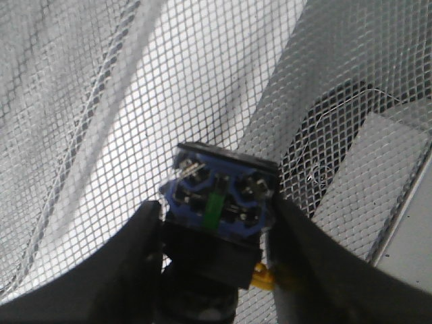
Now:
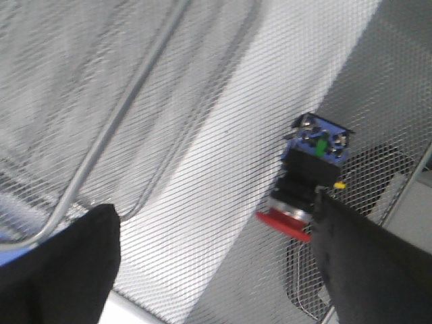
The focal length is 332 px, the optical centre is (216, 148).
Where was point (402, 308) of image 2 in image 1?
on the gripper
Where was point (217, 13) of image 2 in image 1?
out of view
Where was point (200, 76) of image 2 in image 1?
[88, 60]
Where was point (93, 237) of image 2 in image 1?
on the gripper
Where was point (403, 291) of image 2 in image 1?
on the gripper
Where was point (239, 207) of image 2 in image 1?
hidden
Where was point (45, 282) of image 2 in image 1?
on the gripper
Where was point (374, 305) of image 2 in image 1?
on the gripper
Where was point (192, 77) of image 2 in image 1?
[77, 63]
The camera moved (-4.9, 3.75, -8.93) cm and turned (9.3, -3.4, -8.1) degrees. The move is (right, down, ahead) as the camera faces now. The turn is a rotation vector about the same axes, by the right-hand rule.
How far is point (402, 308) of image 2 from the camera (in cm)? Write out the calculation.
Match in image 1: it moves with the camera, so can't triangulate
Estimated depth: about 6.6 cm
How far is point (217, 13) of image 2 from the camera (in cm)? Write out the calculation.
Match in image 1: out of view, so can't triangulate
Estimated depth: about 32.7 cm
